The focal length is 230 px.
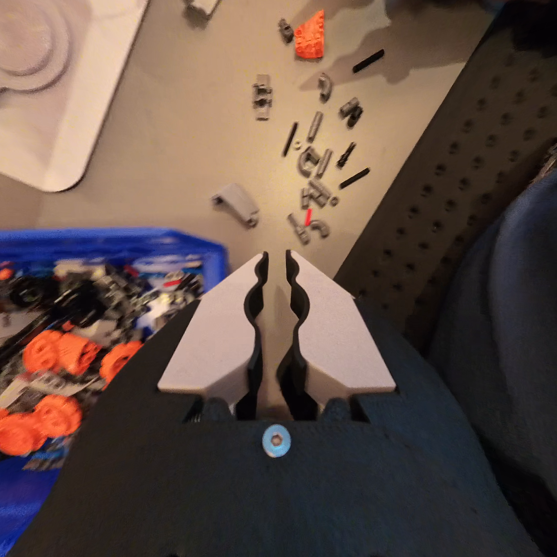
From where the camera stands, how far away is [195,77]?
0.214 metres

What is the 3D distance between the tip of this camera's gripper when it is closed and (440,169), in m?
0.169

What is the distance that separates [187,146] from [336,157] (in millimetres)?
139

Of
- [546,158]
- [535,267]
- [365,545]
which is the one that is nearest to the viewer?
[365,545]

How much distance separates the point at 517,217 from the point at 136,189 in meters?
0.299

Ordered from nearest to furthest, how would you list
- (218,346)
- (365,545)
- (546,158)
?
1. (365,545)
2. (218,346)
3. (546,158)

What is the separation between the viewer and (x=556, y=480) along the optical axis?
107 millimetres

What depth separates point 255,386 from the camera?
0.254 feet

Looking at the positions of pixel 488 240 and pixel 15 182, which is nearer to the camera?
pixel 488 240

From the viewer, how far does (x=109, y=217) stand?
0.720 feet

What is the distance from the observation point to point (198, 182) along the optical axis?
0.219 metres

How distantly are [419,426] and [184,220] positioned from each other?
225 millimetres

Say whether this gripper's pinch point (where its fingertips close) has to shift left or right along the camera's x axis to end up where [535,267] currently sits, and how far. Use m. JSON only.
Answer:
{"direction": "right", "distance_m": 0.138}

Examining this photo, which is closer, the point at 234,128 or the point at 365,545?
the point at 365,545

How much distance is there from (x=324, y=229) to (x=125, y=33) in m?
0.248

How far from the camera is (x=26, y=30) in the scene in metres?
0.198

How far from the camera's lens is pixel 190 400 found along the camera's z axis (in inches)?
2.38

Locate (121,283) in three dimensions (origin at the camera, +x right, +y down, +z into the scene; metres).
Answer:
(-0.135, 0.004, 0.201)

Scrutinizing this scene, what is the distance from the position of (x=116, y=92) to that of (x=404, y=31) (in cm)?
27.0

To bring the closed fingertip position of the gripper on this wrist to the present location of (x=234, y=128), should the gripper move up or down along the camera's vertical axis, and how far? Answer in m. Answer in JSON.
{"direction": "up", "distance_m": 0.124}

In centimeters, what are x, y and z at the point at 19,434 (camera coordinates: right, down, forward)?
(-22.8, 13.7, 20.6)

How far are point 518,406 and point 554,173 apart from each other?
0.503ft

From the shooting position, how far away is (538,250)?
0.418ft

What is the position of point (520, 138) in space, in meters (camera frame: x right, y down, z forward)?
(0.208, -0.121, 0.201)

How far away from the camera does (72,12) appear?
205mm

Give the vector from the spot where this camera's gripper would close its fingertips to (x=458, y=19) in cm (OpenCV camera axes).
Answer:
(16.5, -22.2, 6.3)

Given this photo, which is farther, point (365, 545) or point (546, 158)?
point (546, 158)
